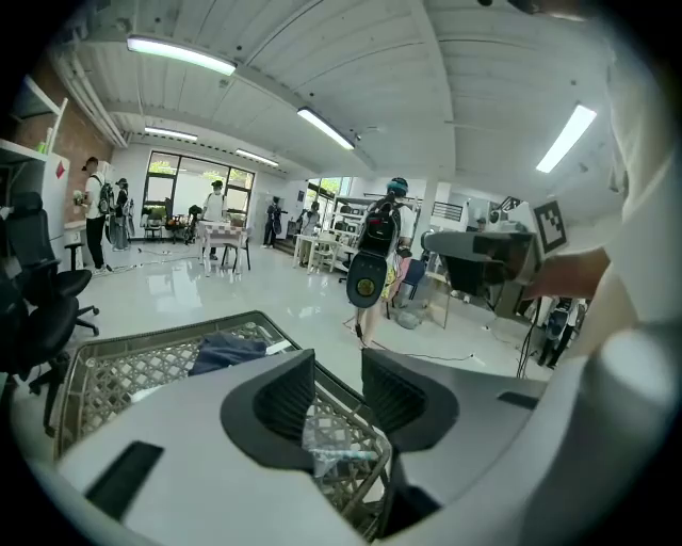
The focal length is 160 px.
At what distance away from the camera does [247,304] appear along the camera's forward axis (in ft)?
5.908

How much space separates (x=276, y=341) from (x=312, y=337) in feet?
3.900

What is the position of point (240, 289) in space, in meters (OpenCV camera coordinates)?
(-1.440, 0.238, 2.087)

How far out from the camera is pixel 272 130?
2.573 m

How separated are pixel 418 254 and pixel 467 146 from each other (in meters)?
2.266

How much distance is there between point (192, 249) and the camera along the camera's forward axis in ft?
10.314

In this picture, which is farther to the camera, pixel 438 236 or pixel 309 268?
pixel 309 268

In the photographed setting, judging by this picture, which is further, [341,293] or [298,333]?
[341,293]

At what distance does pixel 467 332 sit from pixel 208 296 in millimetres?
3826

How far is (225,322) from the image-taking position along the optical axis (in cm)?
44.8

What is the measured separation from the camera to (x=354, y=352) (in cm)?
145.5

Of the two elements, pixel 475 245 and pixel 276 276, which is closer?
pixel 475 245

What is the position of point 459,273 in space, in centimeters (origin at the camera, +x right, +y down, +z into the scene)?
(15.6, 0.1, 18.4)

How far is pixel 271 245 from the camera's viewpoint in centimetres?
511.8

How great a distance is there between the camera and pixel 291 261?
402.0 cm

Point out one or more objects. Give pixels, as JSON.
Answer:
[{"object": "wrapped straw", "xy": [333, 449]}]

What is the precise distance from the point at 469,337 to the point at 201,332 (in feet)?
9.958

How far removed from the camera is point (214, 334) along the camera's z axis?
0.366 meters
